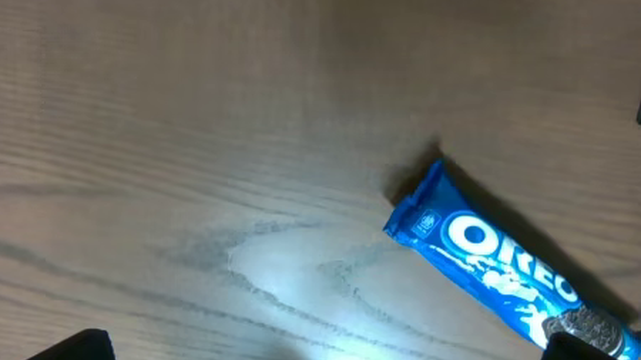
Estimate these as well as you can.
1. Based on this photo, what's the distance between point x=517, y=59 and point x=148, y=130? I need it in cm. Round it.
24 cm
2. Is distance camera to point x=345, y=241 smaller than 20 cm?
No
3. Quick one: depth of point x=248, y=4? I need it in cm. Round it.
30 cm
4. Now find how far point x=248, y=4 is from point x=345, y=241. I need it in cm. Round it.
17 cm
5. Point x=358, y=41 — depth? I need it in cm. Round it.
30 cm
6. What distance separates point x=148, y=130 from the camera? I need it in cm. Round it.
31 cm
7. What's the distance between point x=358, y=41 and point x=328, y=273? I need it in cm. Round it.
15 cm
